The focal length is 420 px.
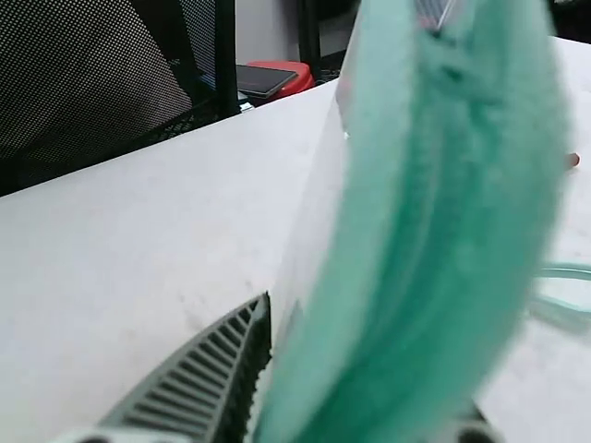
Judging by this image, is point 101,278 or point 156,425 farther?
point 101,278

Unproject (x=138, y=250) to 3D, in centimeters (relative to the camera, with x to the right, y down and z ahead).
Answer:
(-13.0, 2.2, 34.3)

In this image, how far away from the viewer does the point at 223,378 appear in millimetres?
93

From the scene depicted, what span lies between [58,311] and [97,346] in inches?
2.16

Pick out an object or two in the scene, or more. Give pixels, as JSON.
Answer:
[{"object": "pouch", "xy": [434, 232]}]

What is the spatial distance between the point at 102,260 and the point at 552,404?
321 mm

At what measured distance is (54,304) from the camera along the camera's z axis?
313 mm

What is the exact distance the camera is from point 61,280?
33.2 centimetres

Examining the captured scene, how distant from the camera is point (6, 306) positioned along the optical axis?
320mm

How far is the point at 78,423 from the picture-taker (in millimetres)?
236

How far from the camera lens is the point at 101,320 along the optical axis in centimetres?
29.4

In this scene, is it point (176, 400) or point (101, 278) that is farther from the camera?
point (101, 278)

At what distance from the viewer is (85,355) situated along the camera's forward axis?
0.273 metres

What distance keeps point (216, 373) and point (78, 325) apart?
9.61 inches

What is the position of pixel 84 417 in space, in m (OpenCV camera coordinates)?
(-0.121, 0.110, 0.238)

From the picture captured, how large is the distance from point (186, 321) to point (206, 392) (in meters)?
0.198

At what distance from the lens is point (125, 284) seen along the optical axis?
1.037ft
